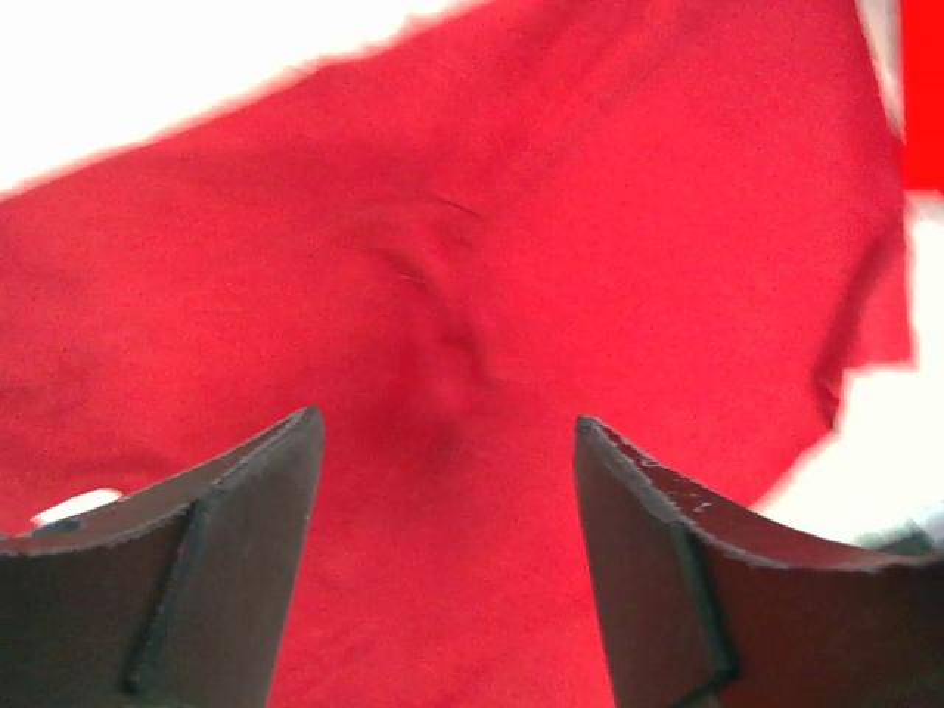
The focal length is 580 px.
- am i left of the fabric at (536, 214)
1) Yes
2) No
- 1) Yes
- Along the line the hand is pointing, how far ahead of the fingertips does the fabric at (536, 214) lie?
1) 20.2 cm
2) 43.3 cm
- 1) 20.2 cm
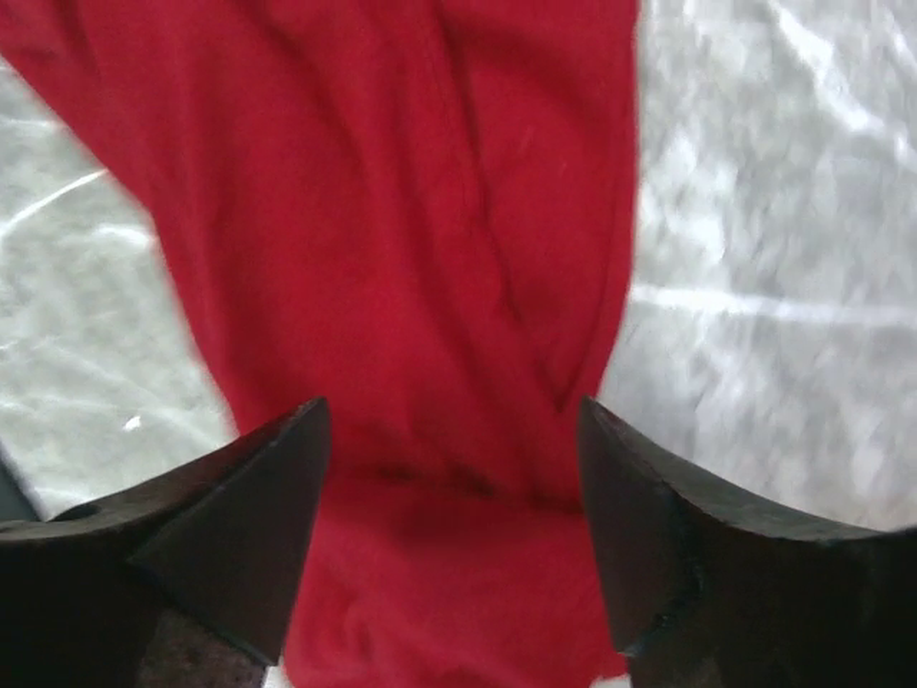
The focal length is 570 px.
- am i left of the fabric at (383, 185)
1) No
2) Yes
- 1) No
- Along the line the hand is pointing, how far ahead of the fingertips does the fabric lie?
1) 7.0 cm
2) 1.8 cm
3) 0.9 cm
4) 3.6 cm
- 1) 7.0 cm
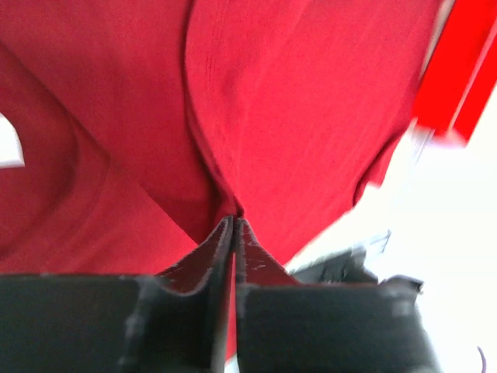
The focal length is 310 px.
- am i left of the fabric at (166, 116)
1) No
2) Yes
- 1) No
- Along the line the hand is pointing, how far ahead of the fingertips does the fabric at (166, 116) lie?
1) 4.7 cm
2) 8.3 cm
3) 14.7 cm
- 2) 8.3 cm
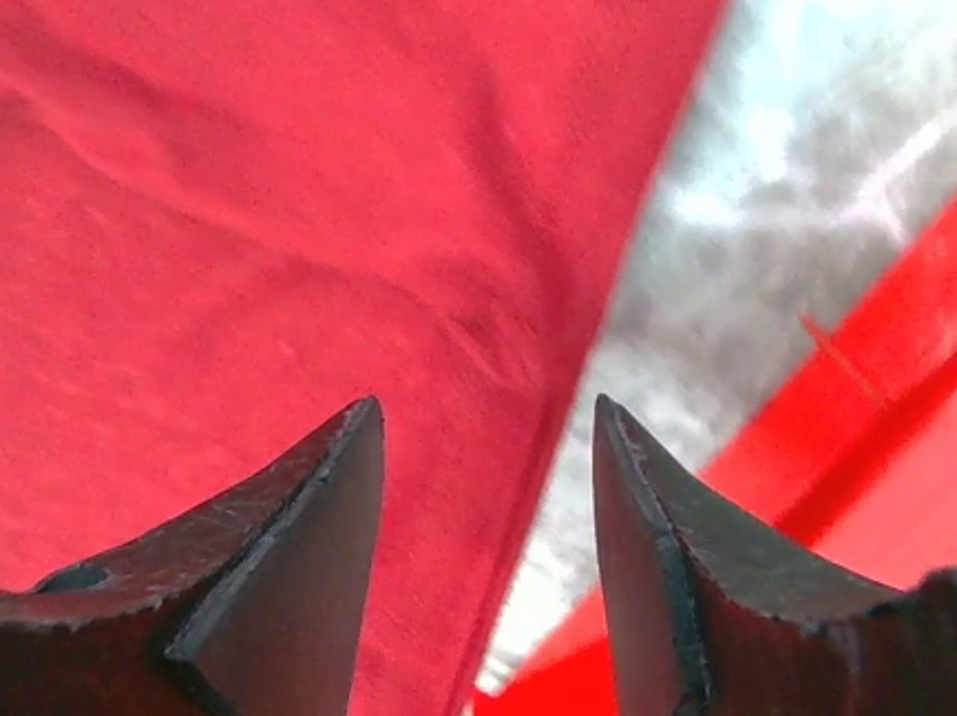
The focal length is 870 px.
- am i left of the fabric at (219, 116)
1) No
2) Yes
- 1) No
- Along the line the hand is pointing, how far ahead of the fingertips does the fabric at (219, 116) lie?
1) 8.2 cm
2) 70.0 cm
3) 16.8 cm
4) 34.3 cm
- 1) 8.2 cm
